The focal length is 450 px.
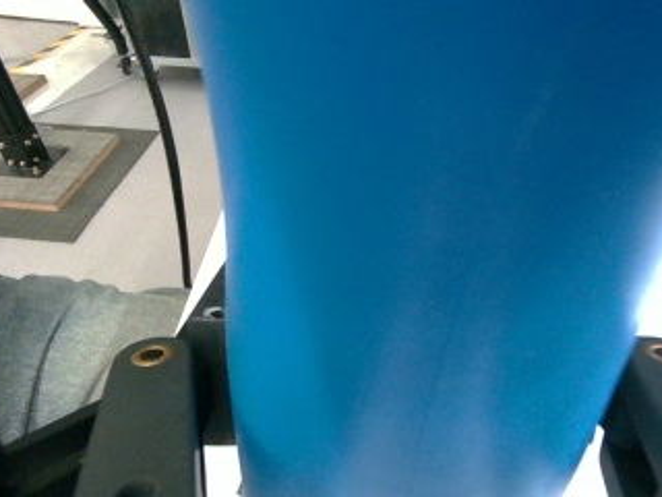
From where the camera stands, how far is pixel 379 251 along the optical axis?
0.154 ft

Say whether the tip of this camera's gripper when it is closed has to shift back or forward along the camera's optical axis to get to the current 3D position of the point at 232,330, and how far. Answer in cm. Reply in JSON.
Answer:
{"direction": "back", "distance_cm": 4.5}

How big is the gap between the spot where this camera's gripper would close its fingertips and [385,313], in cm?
6.1

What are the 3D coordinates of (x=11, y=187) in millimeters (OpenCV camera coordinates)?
(-998, -191, 1411)

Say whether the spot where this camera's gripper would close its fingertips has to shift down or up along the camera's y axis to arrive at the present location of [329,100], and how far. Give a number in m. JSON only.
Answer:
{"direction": "up", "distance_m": 0.019}

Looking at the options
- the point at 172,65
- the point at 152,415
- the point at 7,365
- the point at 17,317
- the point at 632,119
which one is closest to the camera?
the point at 632,119

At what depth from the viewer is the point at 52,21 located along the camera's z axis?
105.77 inches

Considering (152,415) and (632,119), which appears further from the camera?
(152,415)

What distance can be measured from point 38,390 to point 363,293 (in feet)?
1.138

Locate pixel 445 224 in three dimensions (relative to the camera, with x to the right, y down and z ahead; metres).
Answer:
(0.011, -0.002, 0.044)

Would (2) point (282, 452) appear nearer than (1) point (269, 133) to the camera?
No

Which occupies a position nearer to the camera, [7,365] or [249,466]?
[249,466]

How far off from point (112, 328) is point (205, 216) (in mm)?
1050

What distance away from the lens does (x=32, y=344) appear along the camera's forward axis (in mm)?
326

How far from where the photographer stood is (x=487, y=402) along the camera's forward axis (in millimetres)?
58

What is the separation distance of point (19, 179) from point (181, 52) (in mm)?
888

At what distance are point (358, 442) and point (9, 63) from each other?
2842 mm

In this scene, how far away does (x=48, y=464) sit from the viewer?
2.59 inches

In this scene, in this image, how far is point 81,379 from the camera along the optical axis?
32.3cm

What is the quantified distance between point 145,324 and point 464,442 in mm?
343

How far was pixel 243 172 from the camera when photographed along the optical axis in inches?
1.93

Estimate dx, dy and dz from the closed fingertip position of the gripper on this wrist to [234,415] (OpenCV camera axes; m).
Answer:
(-0.027, 0.022, -0.035)

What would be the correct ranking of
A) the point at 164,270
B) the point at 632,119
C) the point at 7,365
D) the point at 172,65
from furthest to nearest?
1. the point at 172,65
2. the point at 164,270
3. the point at 7,365
4. the point at 632,119

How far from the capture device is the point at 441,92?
0.123 feet

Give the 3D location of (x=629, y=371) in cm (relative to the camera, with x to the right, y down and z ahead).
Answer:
(4.7, 1.9, 7.0)

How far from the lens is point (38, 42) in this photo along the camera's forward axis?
243.5 centimetres
